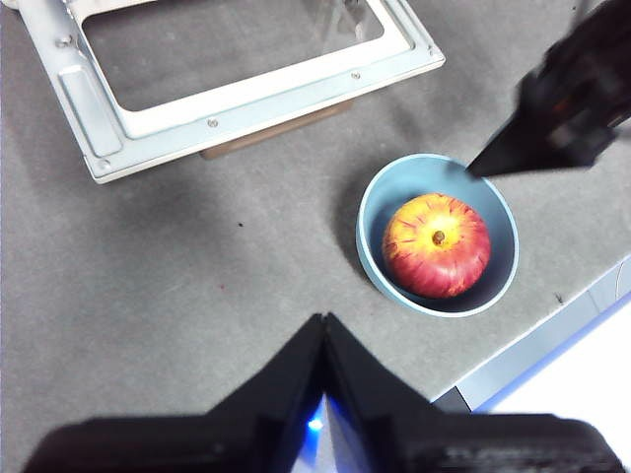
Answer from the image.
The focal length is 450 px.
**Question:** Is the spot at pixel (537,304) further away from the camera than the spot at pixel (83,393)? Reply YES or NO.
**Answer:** YES

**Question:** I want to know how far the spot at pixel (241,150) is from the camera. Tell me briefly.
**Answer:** The spot at pixel (241,150) sits about 36.2 cm away.

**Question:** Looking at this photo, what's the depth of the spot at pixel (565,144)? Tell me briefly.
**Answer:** I'd say 27.4 cm.

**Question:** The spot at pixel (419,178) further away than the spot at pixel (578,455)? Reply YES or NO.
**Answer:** YES

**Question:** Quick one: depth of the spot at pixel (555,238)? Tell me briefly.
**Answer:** 40.0 cm, roughly.

